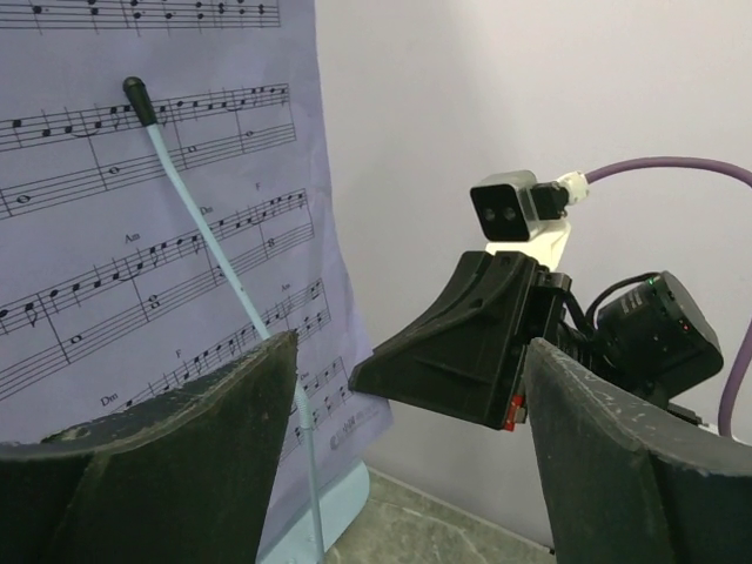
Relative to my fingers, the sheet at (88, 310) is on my left.
